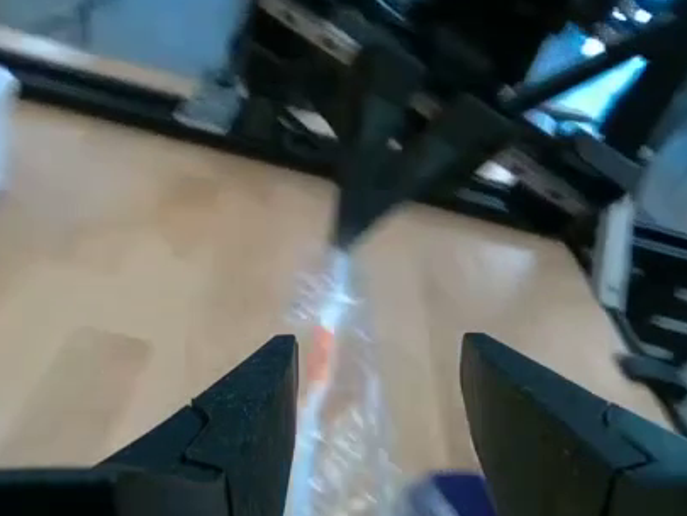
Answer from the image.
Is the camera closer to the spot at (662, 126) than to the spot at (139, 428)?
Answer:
Nope
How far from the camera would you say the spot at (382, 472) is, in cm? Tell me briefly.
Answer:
Estimated at 30.7 cm.
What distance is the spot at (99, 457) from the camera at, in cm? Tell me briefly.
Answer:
About 26.5 cm.
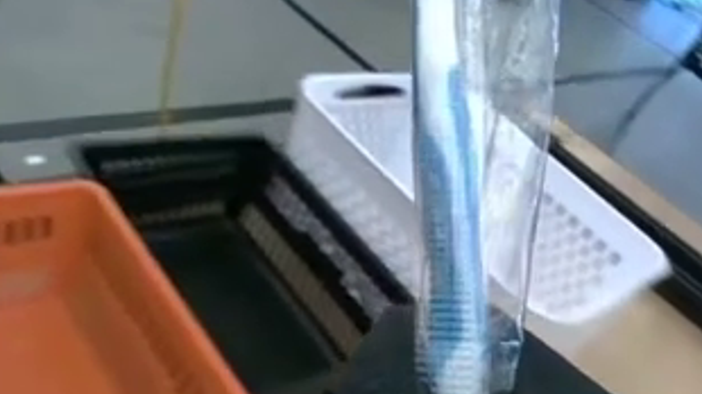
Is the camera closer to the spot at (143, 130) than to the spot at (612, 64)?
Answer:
Yep
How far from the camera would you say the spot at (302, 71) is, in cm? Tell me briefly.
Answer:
Estimated at 268.8 cm.
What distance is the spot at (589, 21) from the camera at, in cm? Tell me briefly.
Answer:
About 487.9 cm.
